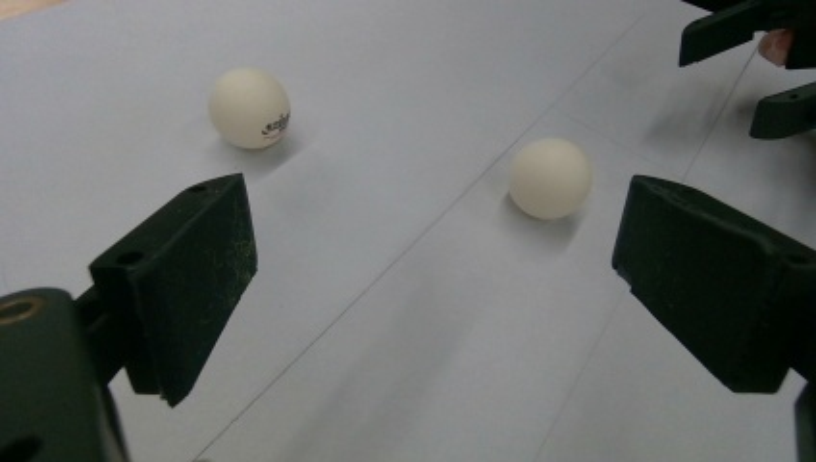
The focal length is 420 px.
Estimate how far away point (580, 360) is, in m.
0.177
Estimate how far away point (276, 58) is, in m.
0.274
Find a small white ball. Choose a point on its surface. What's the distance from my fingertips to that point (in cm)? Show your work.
Where the fingertips would meet: pixel (426, 213), depth ≈ 10.8 cm
Small white ball: pixel (251, 110), depth ≈ 20.0 cm
Ahead = object depth - fingertip depth = 20.0 - 10.8 = 9.2 cm
Right of the fingertips ≈ -8.0 cm
Down from the fingertips ≈ -5.3 cm
Straight-line distance = √(ahead² + right² + down²) = √(9.2² + (-8.0)² + (-5.3)²) = 13.3 cm
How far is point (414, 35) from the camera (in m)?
0.312
